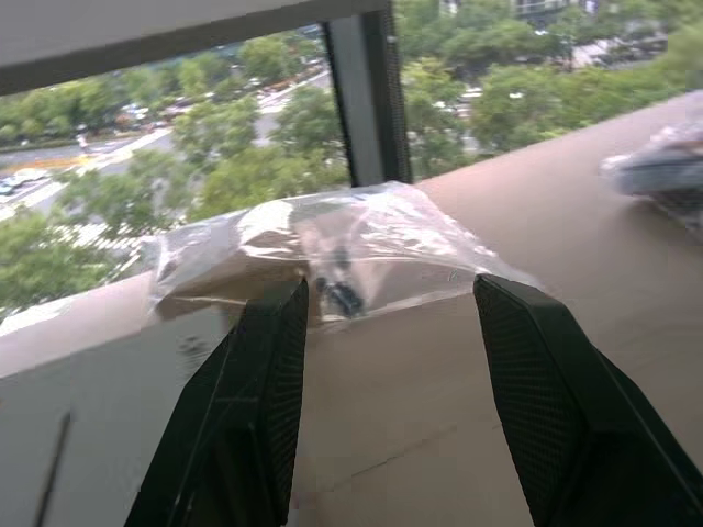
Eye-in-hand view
Estimate depth: the spot at pixel (x=297, y=250).

0.307 m.

Which has the larger distance to the camera, the spot at pixel (x=132, y=400) or the spot at pixel (x=182, y=18)?

The spot at pixel (x=182, y=18).

i need the depth for the spot at pixel (x=95, y=436)

0.142 m.

From this vantage point, how far off is the spot at pixel (x=126, y=380)?

0.163 m.

So is the spot at pixel (x=564, y=373) further from the camera than 0.03 m, would you say? (Y/N)

Y.

Please tell me the depth of the spot at pixel (x=635, y=394) as seen from the camera.

0.062 m.

How far is the spot at pixel (x=95, y=436) to the spot at pixel (x=635, y=394)?

0.154 m.

Measure how far the spot at pixel (x=297, y=250) and the spot at pixel (x=182, y=18) are from each other.

0.266 m.

